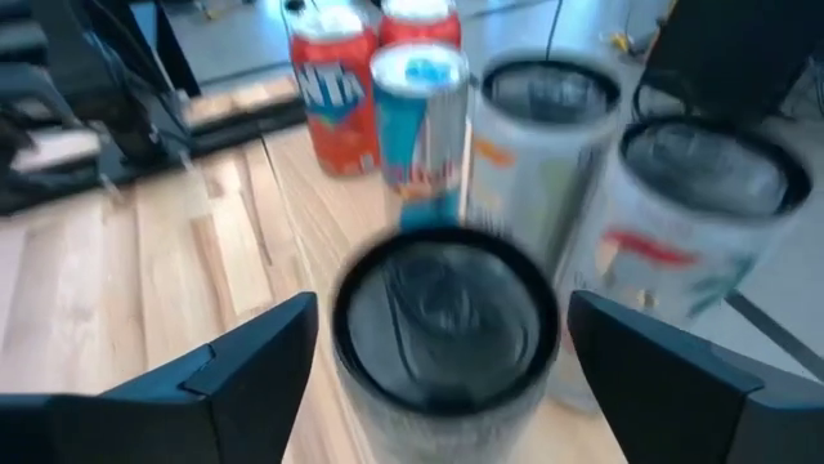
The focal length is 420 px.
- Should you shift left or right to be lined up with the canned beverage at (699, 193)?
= right
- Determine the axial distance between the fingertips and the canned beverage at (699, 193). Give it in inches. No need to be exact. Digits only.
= 1
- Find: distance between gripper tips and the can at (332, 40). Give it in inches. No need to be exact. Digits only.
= 9
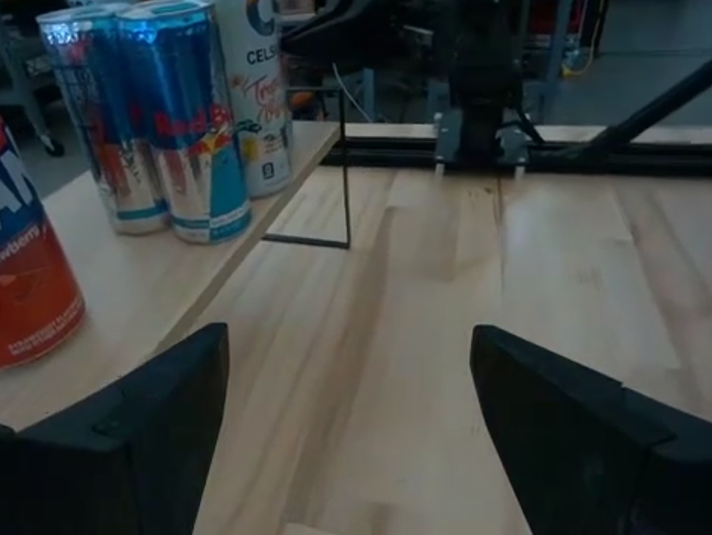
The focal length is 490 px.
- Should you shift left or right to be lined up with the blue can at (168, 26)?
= left
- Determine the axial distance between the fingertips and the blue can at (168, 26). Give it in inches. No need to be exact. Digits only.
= 7
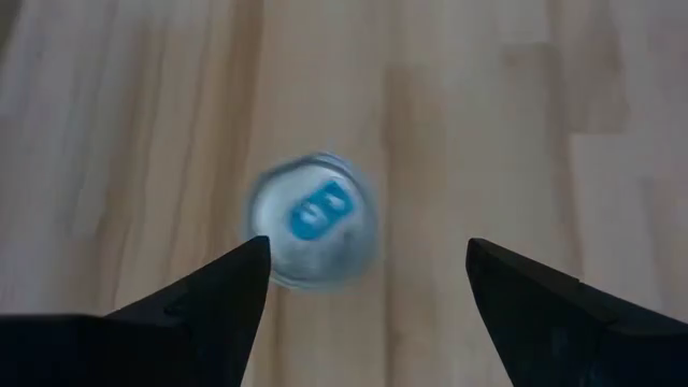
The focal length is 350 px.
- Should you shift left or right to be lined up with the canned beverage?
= left
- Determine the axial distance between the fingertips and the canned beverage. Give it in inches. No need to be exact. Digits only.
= 1
